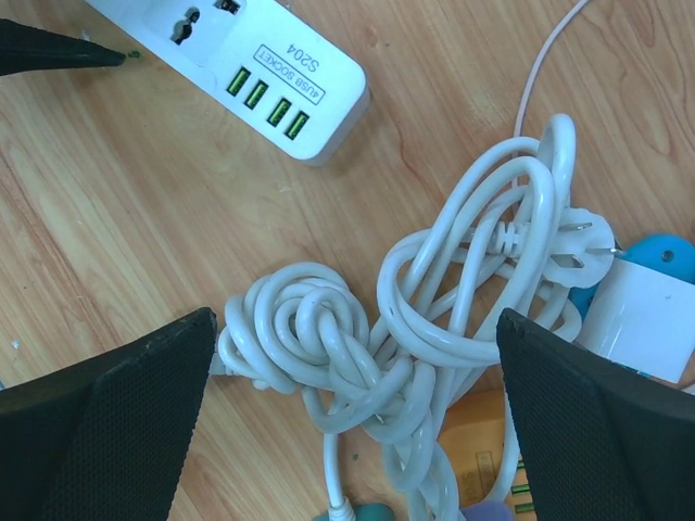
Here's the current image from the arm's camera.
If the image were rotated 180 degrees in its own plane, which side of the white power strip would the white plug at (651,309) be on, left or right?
left

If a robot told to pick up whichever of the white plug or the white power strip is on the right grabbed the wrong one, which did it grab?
the white power strip

